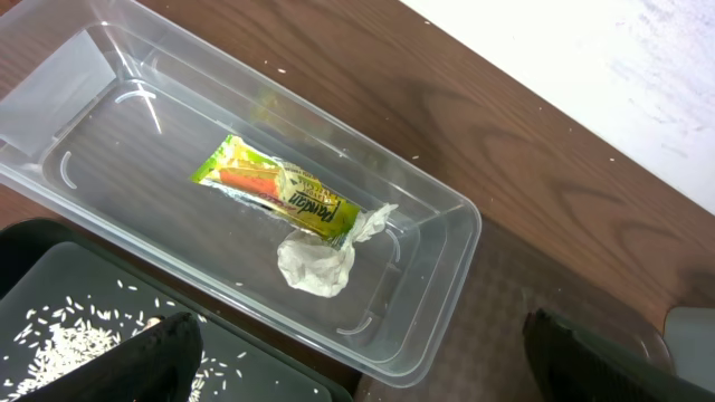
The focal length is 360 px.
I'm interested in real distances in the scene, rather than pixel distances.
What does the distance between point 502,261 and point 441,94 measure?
19.4 centimetres

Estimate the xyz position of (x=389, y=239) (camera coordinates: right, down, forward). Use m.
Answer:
(0.027, 0.035, 0.337)

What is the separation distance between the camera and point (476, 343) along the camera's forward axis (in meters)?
0.337

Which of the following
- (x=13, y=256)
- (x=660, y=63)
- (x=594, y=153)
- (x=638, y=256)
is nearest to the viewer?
(x=13, y=256)

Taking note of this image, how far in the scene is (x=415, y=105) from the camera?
1.297ft

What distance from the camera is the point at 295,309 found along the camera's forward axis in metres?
0.301

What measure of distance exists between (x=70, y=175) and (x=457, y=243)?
0.304m

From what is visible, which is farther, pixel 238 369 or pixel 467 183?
pixel 467 183

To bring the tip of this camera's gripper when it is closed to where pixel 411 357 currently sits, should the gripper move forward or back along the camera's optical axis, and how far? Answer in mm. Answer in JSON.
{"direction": "forward", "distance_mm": 126}

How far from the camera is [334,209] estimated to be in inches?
11.60

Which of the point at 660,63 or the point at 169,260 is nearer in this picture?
the point at 169,260

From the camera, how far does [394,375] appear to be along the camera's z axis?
0.687 ft

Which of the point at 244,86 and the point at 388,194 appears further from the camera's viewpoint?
the point at 388,194

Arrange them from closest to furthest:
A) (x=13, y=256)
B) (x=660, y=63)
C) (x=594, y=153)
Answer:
(x=13, y=256) → (x=660, y=63) → (x=594, y=153)

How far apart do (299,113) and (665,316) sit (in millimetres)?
457

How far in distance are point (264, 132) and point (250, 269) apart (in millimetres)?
119

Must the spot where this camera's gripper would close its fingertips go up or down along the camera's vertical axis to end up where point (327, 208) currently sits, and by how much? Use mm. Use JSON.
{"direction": "up", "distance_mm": 28}

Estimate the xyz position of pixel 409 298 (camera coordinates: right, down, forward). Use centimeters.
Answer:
(4.0, 7.8, 29.3)

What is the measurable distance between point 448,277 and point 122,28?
288 millimetres

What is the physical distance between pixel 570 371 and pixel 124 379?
0.282 feet

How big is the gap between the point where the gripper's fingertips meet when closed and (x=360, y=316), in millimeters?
228

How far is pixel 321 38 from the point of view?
1.274ft

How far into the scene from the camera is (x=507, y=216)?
1.266 ft

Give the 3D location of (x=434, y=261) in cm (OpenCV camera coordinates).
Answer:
(5.7, 4.6, 28.0)

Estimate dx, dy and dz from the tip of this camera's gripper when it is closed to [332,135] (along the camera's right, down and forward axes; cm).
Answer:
(-1.9, -8.2, 16.9)

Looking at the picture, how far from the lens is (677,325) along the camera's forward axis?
15.62 inches

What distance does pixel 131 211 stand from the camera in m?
0.289
